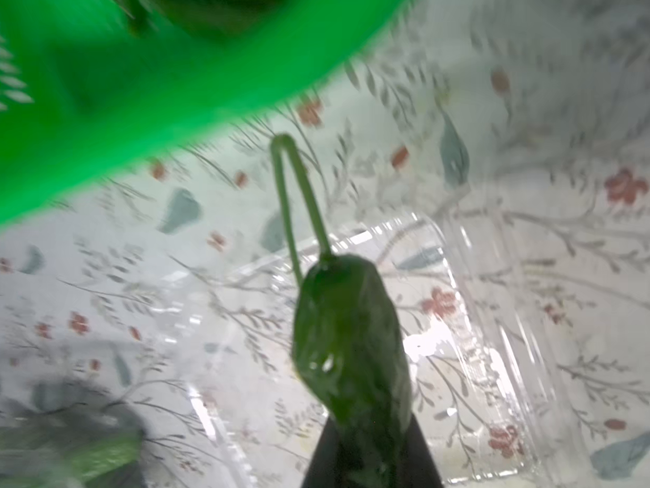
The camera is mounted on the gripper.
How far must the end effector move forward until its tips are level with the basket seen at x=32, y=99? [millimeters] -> 132 millimetres
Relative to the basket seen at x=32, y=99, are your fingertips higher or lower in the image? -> lower
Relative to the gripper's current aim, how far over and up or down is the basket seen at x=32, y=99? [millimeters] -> left 184 millimetres / up 62 millimetres
